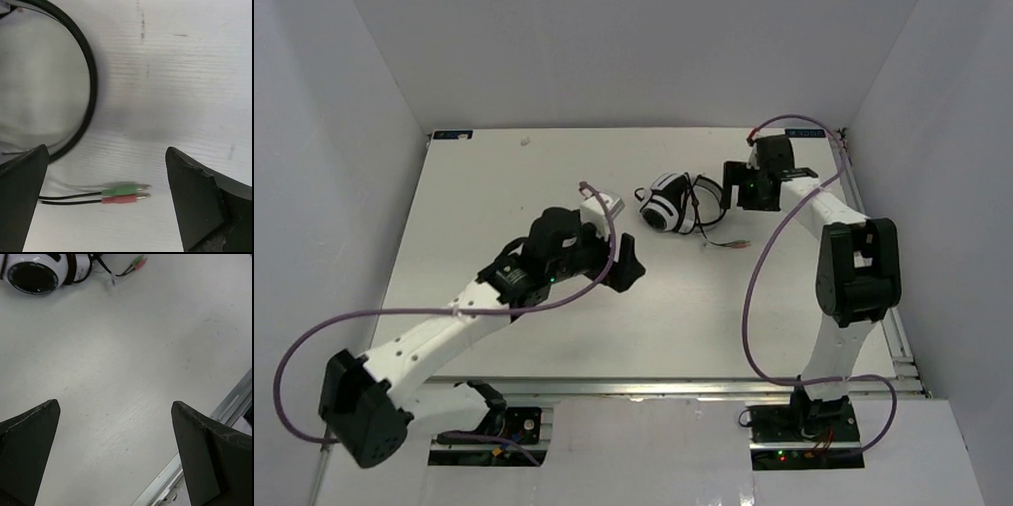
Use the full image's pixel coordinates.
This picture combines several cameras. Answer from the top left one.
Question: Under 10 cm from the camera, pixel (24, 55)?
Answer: no

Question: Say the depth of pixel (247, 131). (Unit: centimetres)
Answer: About 19.7 cm from the camera.

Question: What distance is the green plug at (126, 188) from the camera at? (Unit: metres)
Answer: 0.219 m from the camera.

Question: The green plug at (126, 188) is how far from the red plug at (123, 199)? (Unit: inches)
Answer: Somewhere around 0.5 in.

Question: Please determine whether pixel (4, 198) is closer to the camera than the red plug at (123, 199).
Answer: yes

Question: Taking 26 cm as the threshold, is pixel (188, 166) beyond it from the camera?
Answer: no

